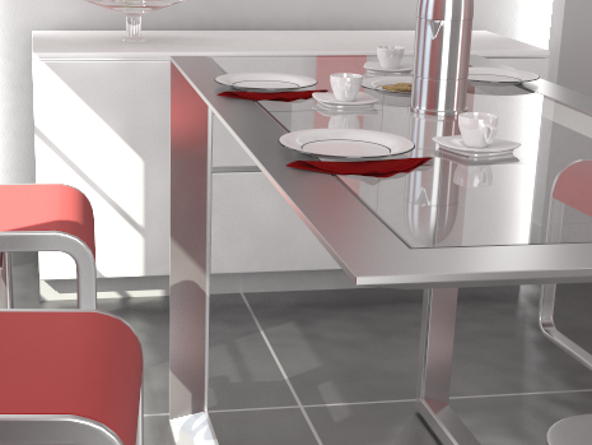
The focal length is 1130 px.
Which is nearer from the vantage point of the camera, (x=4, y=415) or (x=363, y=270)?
(x=363, y=270)

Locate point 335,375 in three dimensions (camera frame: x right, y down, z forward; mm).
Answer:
(119, 464, 3428)

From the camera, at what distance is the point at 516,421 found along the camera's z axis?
10.4 ft

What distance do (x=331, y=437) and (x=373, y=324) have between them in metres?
0.87

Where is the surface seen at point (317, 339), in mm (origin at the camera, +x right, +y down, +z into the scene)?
(70, 384, 3698)

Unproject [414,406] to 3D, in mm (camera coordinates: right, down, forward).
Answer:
(337, 525, 3244)

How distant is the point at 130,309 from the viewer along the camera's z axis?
3.90 m

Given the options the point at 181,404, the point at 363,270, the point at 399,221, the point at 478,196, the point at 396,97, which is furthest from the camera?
the point at 181,404

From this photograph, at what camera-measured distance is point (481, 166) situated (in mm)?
1730

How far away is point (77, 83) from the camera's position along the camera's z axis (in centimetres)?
372

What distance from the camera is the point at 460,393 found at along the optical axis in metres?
3.34

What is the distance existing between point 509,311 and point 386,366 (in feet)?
2.33

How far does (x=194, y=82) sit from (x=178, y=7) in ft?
6.78

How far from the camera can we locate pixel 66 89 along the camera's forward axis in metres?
3.72

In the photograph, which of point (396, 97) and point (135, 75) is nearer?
point (396, 97)

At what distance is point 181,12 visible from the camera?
14.5 ft

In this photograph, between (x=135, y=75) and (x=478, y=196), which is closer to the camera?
(x=478, y=196)

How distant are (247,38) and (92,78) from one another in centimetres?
69

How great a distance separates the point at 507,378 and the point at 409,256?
228 cm

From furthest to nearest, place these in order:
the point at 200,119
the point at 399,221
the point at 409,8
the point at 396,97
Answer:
the point at 409,8 → the point at 200,119 → the point at 396,97 → the point at 399,221

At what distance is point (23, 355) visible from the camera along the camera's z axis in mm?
1619

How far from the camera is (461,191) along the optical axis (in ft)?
5.17

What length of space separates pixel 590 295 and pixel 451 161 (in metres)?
2.64
